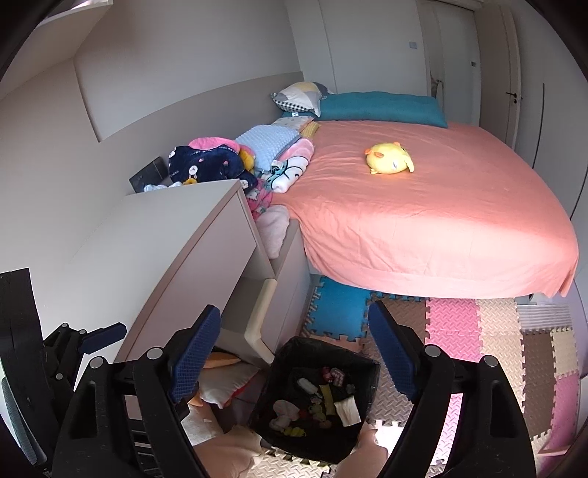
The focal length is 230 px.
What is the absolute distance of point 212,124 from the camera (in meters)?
0.97

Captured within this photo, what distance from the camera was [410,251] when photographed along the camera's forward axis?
758mm

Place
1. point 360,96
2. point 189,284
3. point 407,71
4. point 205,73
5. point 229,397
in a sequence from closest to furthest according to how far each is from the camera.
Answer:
point 189,284 < point 229,397 < point 205,73 < point 360,96 < point 407,71

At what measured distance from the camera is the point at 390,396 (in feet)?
2.13

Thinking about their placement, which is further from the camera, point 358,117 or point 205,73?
point 358,117

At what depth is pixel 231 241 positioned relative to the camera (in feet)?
1.45

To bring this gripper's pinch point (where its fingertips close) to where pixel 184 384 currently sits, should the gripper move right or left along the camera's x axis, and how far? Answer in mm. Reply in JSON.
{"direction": "left", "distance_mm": 45}

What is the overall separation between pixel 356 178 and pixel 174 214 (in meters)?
0.74

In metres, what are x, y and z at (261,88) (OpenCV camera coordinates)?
(-0.240, -1.179, 1.351)

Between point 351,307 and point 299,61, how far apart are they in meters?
2.76

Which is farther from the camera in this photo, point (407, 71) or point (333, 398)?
point (407, 71)

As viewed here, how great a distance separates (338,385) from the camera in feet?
2.38

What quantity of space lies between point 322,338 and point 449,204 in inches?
29.74

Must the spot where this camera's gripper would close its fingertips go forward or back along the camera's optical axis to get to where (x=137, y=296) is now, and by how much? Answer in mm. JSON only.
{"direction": "forward", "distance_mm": 128}

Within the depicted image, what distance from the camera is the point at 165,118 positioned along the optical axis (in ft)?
2.28

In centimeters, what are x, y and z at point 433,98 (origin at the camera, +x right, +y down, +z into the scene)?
(125.4, -134.5, 140.2)

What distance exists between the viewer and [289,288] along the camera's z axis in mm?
783

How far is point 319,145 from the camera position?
48.15 inches

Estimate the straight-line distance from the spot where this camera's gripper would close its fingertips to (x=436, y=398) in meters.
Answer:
0.09

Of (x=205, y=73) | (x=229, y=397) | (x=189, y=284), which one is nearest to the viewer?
(x=189, y=284)

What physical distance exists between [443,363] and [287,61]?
8.522 feet

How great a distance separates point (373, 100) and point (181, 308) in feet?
6.24

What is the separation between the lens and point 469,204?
65.6 cm

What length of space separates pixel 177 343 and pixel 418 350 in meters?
0.10

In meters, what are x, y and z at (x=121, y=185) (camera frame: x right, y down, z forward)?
(-0.586, -0.213, 0.577)

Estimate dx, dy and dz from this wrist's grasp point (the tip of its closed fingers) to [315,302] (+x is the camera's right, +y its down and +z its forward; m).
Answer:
(0.100, 0.224, 0.929)

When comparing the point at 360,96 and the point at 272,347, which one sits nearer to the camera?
the point at 272,347
